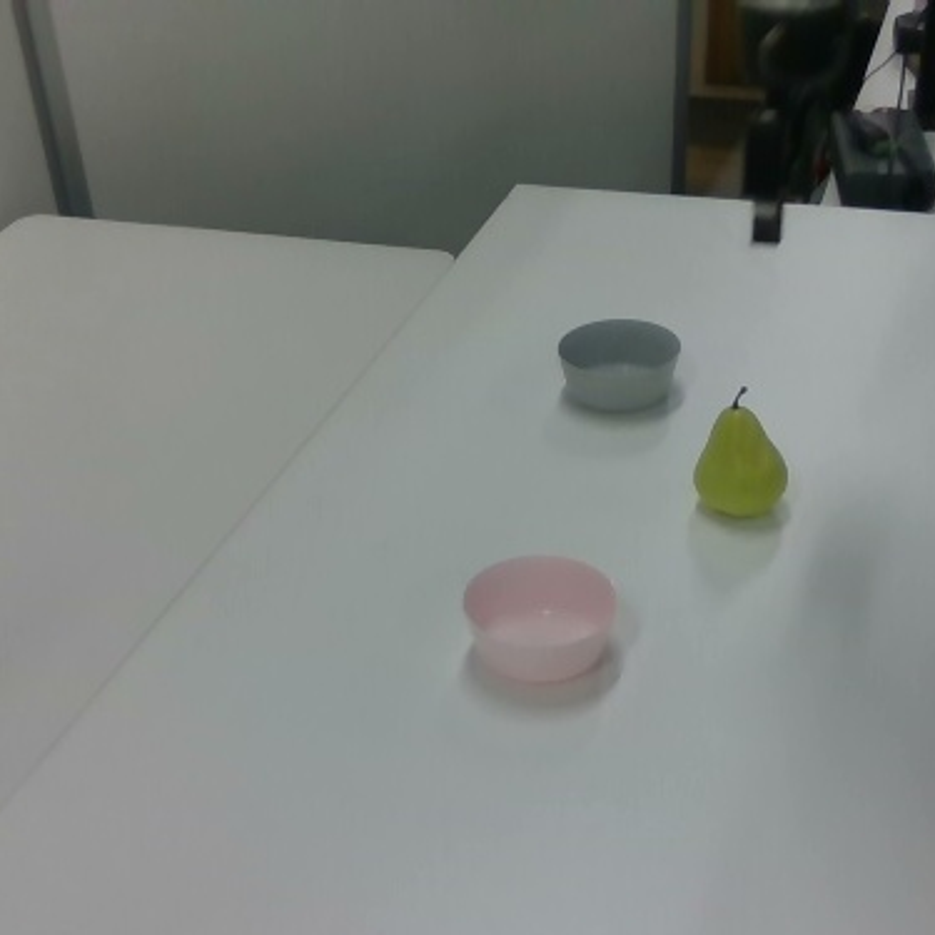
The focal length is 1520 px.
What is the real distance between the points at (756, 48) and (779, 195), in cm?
10.1
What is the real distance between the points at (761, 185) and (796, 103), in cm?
6.2
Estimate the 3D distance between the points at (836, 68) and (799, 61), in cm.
3.1
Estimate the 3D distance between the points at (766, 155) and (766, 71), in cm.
5.9
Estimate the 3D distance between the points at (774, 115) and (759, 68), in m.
0.038
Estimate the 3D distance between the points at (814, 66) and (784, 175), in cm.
7.6
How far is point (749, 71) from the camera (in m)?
1.073
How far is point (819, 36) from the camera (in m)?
1.038
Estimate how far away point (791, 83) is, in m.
1.058
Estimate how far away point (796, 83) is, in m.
1.057
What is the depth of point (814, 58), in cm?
104.7
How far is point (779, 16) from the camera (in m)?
1.055
